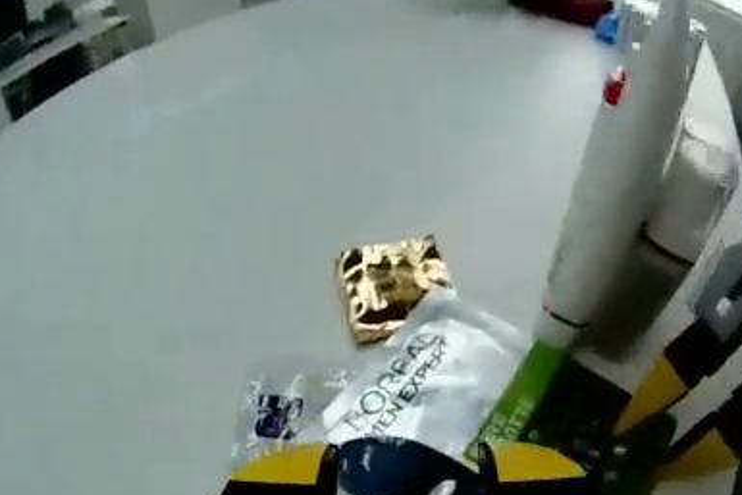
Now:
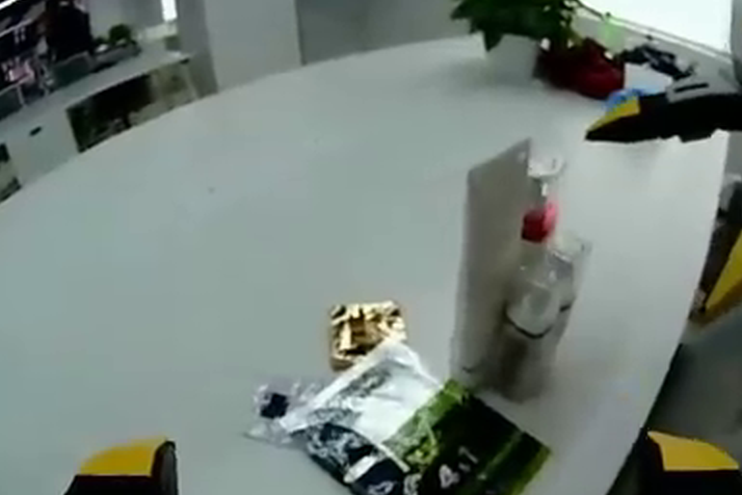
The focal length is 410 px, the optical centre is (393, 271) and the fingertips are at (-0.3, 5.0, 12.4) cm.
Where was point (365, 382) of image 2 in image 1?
[414, 360]
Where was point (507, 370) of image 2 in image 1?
[627, 317]
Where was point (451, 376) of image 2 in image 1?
[537, 336]
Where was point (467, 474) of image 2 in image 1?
[593, 474]
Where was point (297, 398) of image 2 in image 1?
[310, 398]
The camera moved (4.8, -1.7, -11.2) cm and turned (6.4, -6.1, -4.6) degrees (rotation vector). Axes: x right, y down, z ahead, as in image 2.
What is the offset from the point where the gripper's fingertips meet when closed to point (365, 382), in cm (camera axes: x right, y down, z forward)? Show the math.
Same point in image 1: (414, 360)
Lens distortion: small
With the camera's turn undone = (414, 360) rotated by (-6.4, 6.1, 4.6) degrees = (450, 414)
Parallax in x = 450 − 365 = 85 px
Pixels from centre = 450 − 393 = 57 px
Depth = (focal length × move right − pixels from centre × move ahead) / parallax = (410 × 4.8 − 57 × (-11.2)) / 85 = (1968 − (-638.4)) / 85 = 2606.4 / 85 = 30.7 cm
Right of the camera ≈ -2.2 cm
Down from the camera ≈ 8.5 cm
From the fingertips = (right, down, depth) − fingertips = (-2.2, 8.5, 30.7) − (-0.3, 5.0, 12.4) = (-1.9, 3.5, 18.3) cm
Is that point where the fingertips would close? no
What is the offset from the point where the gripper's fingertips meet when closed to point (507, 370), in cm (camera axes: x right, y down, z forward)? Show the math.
Same point in image 1: (627, 317)
Lens distortion: too large to triangulate
Depth by eye ≈ 27.0 cm
Right of the camera ≈ 7.9 cm
Down from the camera ≈ 6.9 cm
From the fingertips = (right, down, depth) − fingertips = (7.9, 6.9, 27.0) − (-0.3, 5.0, 12.4) = (8.2, 1.9, 14.6) cm
Is that point where the fingertips would close? no
